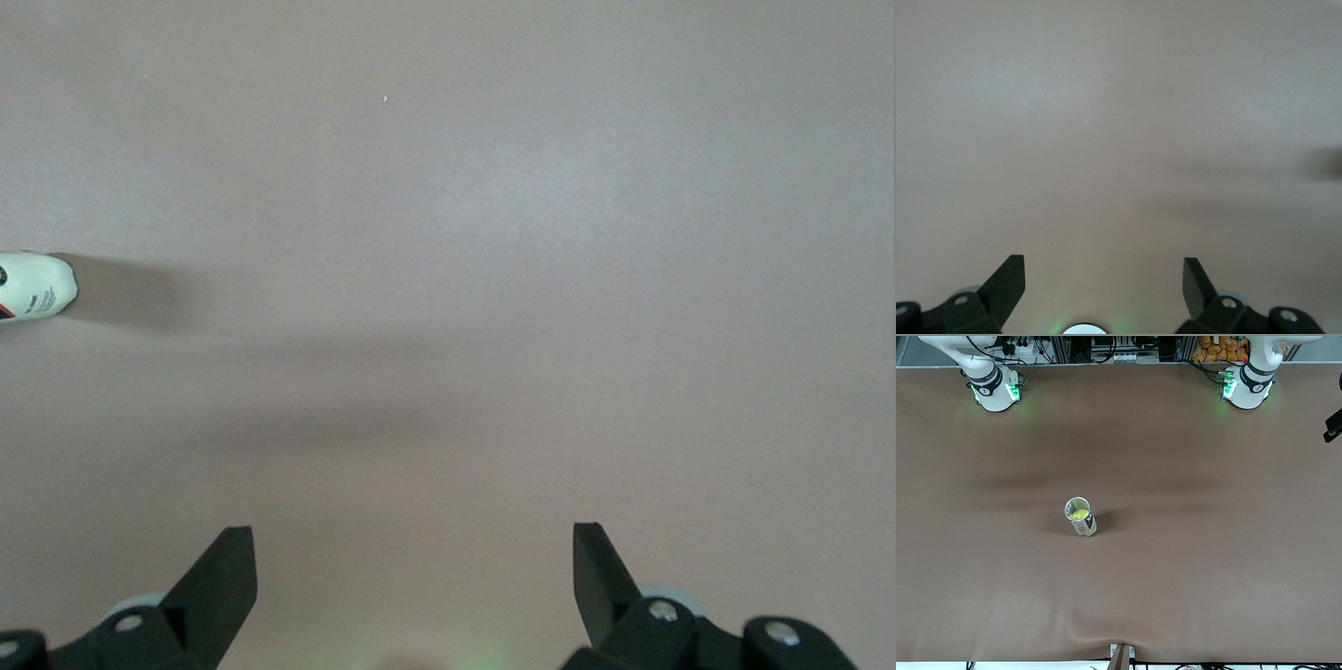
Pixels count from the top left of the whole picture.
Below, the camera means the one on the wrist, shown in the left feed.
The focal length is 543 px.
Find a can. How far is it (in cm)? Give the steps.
Pixel: (29, 288)
Opposite edges: (39, 254), (39, 319)
Size in pixels = 319 − 254 = 65 px
Real size ≈ 6.7 cm
Depth = focal length × real size / size in pixels = 543 × 6.7 / 65 = 56.0 cm
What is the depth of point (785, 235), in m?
0.61
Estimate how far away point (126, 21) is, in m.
0.57
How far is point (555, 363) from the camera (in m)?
0.63
